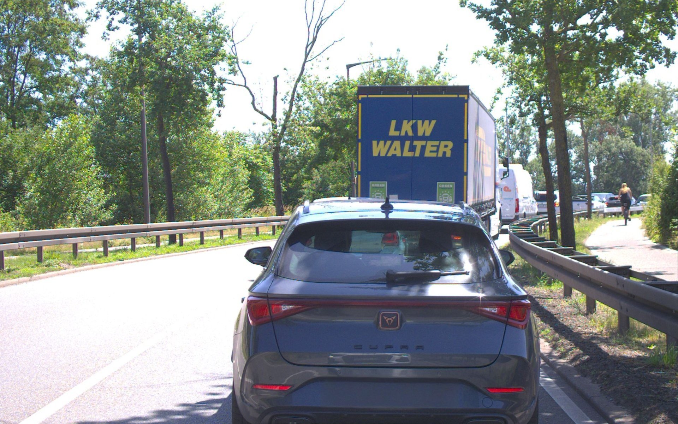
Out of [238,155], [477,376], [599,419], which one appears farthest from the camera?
[238,155]

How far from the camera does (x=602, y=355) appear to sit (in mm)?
10192

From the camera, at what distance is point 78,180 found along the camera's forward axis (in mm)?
43877

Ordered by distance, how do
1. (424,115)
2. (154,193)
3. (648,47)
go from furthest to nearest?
(154,193)
(424,115)
(648,47)

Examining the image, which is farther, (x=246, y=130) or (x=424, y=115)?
(x=246, y=130)

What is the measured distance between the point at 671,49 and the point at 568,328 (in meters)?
10.6

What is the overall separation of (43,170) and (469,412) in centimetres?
4472

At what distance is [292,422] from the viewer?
589 centimetres

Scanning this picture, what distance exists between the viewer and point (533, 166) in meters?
52.3

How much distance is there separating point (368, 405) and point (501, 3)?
58.4 feet

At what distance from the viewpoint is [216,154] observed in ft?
158

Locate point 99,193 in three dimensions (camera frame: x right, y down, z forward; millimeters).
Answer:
(-8577, -523, 43710)

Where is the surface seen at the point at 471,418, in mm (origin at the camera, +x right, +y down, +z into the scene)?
(651, 1012, 5850)

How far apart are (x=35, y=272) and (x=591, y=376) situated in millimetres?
13270

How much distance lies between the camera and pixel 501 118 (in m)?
37.4

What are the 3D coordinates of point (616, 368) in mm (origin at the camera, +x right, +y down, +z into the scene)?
(2194, 1250, 9478)

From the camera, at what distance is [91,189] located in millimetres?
44209

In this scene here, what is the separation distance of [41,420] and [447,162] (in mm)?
20174

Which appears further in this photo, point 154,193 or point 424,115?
point 154,193

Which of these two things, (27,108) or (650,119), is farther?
(27,108)

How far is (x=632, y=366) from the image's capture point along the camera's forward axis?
940 centimetres

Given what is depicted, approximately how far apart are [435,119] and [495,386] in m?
21.8

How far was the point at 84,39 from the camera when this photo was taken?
61116 millimetres
